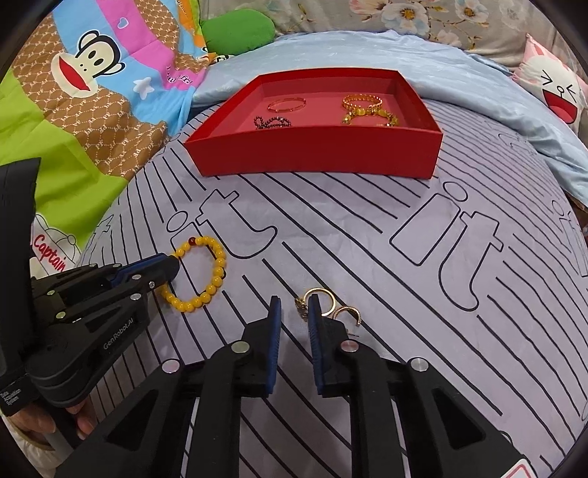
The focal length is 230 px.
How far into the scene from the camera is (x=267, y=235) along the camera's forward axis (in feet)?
0.569

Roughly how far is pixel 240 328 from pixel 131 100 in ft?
1.605

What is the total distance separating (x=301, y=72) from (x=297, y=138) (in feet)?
0.793

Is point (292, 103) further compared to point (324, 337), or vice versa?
point (292, 103)

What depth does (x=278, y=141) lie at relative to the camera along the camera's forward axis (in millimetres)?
180

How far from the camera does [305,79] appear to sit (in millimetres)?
312

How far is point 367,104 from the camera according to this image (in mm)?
279

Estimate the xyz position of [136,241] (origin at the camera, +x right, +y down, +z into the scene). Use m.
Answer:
(-0.170, -0.007, 0.203)

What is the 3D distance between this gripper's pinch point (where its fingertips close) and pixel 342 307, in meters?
0.028

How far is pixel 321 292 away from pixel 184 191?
0.624 feet

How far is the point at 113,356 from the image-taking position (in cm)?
7.0

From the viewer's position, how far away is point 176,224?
20.3 centimetres

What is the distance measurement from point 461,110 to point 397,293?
35.9 cm

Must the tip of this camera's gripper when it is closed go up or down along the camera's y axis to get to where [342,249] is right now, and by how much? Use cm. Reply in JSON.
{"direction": "up", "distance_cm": 3.5}

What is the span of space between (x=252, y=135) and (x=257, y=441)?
225mm

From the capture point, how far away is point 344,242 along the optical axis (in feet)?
0.519

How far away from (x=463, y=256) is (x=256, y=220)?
16.5 centimetres

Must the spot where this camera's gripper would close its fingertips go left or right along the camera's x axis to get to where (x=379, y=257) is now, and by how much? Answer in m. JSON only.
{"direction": "right", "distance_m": 0.056}

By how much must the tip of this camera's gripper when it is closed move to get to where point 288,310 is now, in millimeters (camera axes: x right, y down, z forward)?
(-5, 3, 10)

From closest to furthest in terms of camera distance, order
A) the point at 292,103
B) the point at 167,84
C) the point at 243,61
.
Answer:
the point at 292,103, the point at 167,84, the point at 243,61

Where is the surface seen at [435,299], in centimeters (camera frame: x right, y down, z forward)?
(9.0, 3.3, 12.4)

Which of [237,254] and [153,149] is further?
[153,149]

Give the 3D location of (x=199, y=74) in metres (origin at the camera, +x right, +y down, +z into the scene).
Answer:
(-0.250, -0.451, 0.427)

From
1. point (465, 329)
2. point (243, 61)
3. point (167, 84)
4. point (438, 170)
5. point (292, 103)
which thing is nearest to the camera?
point (465, 329)

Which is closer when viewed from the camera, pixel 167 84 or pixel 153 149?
pixel 153 149

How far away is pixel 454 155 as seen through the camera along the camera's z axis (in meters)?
0.192

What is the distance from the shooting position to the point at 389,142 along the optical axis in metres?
0.156
